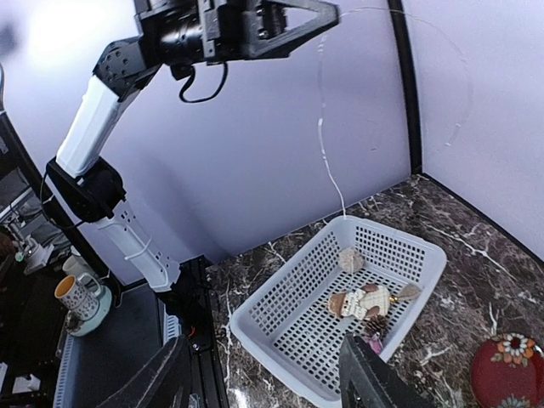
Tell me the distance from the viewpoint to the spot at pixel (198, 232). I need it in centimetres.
79.0 centimeters
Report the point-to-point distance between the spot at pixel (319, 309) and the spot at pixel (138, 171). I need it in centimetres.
52.2 centimeters
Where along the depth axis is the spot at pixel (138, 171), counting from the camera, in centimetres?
66.4 centimeters
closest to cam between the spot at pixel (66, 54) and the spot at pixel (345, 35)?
the spot at pixel (66, 54)
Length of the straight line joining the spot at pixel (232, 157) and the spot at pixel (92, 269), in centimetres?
54.2 centimeters
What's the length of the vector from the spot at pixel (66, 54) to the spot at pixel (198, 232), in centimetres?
57.1 centimeters
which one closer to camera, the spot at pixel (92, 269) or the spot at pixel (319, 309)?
the spot at pixel (319, 309)
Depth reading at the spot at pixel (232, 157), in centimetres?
71.2 centimeters
